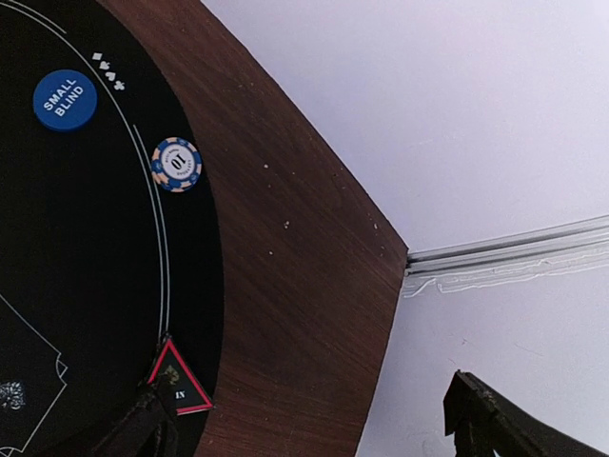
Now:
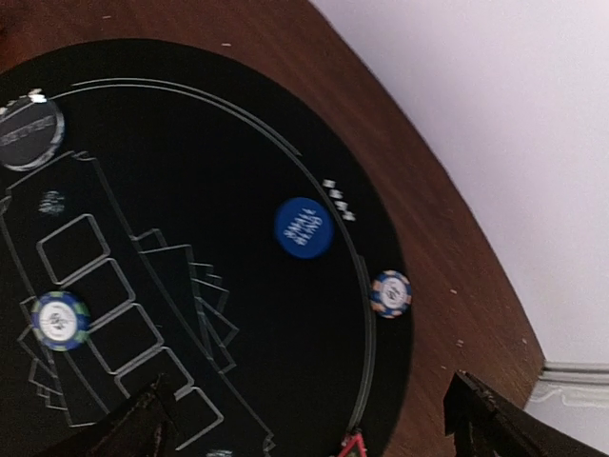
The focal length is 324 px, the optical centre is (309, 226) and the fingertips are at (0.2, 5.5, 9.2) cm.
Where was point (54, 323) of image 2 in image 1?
out of view
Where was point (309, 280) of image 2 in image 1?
[74, 154]
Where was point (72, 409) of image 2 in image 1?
out of view
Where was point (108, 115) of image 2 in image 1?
out of view
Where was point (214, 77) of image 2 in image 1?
out of view
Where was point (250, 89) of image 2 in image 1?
out of view
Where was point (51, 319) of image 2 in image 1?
out of view
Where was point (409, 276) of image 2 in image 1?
[197, 144]
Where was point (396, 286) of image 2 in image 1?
[181, 153]
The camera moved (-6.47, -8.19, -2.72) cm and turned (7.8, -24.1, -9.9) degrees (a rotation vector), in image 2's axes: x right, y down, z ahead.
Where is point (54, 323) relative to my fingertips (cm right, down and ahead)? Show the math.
Match in image 1: out of view, so can't triangulate
Depth by eye ≈ 16.2 cm
Right of the camera ≈ -17.0 cm
Down from the camera ≈ 6.5 cm
From the fingertips = (right, down, depth) − fingertips = (-17.0, 6.5, 16.2) − (0.2, 5.5, 9.2) = (-17.2, 1.0, 7.0) cm
Would closing now pinch that exact spot? no
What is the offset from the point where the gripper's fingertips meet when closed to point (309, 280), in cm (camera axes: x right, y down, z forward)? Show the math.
Match in image 1: (74, 154)
Lens distortion: too large to triangulate
Depth by eye ≈ 25.1 cm
Right of the camera = (x − centre x) × depth ÷ focal length = (309 − 309) × 25.1 ÷ 324 = 0.0 cm
Down from the camera = (y − centre y) × depth ÷ focal length = (280 − 226) × 25.1 ÷ 324 = 4.2 cm
From the fingertips = (right, down, depth) − fingertips = (0.0, 4.2, 25.1) − (0.2, 5.5, 9.2) = (-0.2, -1.3, 15.9) cm
Would closing now pinch that exact spot? no
